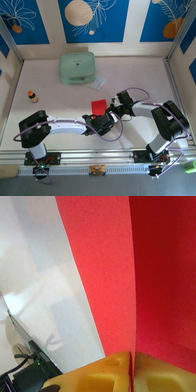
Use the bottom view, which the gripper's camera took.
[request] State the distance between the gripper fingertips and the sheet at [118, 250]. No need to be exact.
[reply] 2 in
